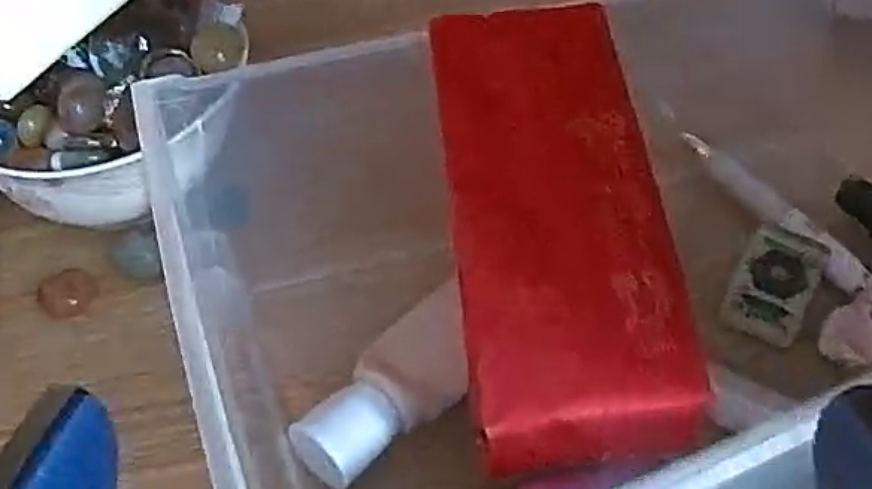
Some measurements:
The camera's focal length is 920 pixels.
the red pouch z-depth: 20.7 cm
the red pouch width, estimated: 5.5 cm
